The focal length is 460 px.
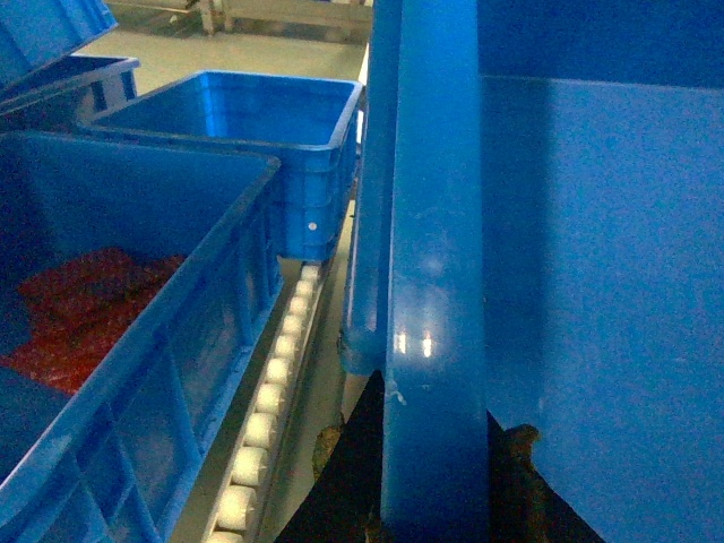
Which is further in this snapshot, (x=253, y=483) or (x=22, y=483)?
(x=253, y=483)

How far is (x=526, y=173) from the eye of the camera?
258 mm

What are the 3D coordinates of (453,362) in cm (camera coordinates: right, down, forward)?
(1.2, 1.3, 7.2)

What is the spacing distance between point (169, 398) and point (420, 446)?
0.940ft

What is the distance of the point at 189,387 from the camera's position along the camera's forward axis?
34.4 centimetres

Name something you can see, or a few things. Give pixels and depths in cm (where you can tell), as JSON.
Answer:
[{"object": "empty blue crate", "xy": [255, 136]}, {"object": "blue box", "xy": [152, 310], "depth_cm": 26.9}]

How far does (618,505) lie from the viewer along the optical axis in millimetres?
203

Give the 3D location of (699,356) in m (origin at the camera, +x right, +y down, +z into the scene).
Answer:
(0.166, 0.038, 0.232)

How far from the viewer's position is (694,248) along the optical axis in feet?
0.82

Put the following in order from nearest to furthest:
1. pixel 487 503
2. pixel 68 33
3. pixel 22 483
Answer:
pixel 487 503 < pixel 22 483 < pixel 68 33

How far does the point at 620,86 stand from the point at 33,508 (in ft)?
1.24

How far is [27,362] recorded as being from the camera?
41.8cm

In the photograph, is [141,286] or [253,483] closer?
[253,483]

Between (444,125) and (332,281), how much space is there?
1.749 ft

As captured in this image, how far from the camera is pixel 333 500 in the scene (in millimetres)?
62

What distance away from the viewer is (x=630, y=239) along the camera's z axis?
24.8cm

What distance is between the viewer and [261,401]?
1.434ft

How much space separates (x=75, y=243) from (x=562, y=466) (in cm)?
59.1
